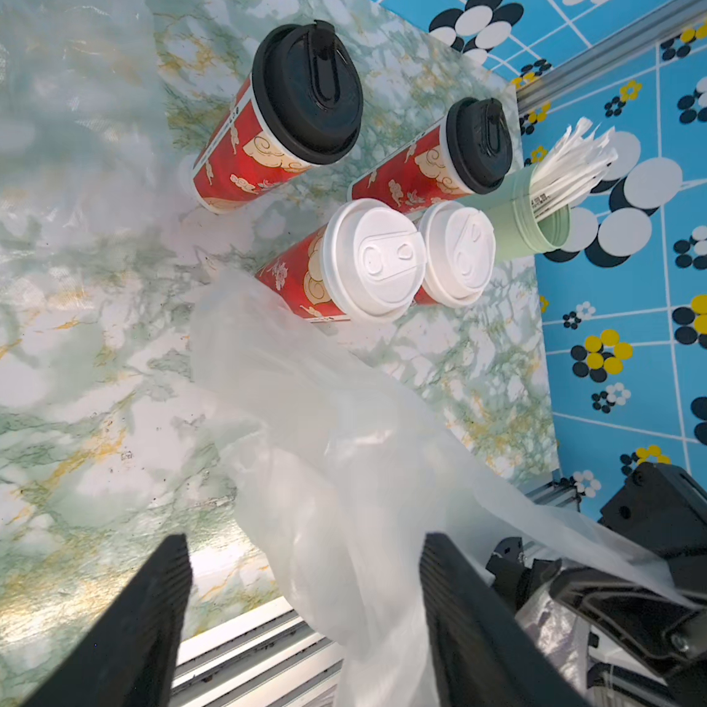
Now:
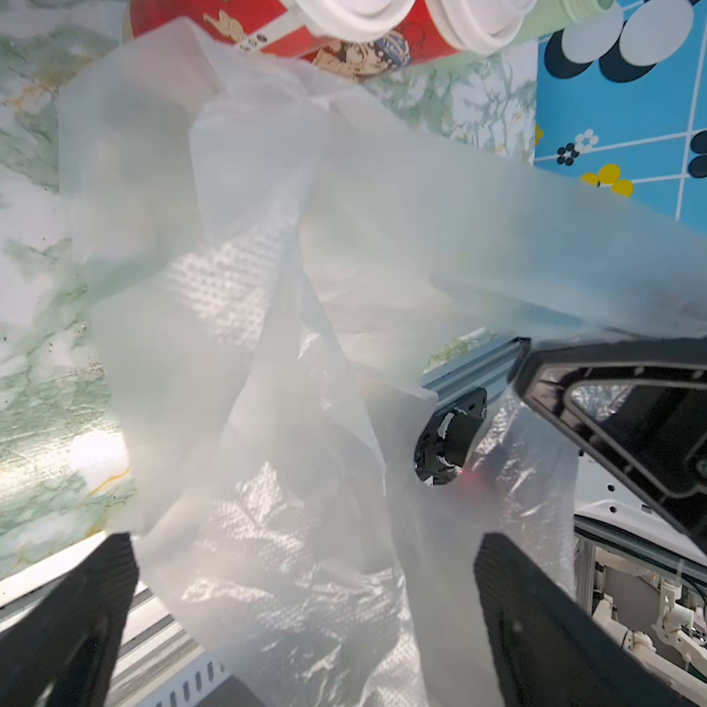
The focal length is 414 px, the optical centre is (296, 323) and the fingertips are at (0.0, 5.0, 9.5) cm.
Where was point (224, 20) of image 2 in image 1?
[311, 310]
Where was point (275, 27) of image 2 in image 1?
[337, 315]
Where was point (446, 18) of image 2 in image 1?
[432, 294]
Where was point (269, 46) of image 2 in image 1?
[335, 320]
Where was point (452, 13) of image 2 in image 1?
[435, 293]
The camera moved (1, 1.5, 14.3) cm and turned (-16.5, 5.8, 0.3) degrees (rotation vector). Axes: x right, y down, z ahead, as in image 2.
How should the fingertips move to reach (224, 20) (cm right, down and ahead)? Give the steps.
Same point in image 1: (311, 310)
Lens distortion: small, but non-square pixels can throw off triangulation
Depth by eye ≈ 18.0 cm
Right of the camera ≈ -3.2 cm
Down from the camera ≈ -12.4 cm
Offset = (right, down, depth) - fingertips = (-3.2, -12.4, 18.0) - (0.0, 5.0, 9.5) = (-3.2, -17.4, 8.5) cm
Between the fingers? no
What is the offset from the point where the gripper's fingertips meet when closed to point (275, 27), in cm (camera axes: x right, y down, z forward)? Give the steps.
Same point in image 1: (337, 315)
Lens distortion: small, but non-square pixels can throw off triangulation
Depth by eye ≈ 17.2 cm
Right of the camera ≈ -0.9 cm
Down from the camera ≈ -11.5 cm
Offset = (right, down, depth) - fingertips = (-0.9, -11.5, 17.2) - (0.0, 5.0, 9.5) = (-0.9, -16.5, 7.7) cm
Between the fingers? no
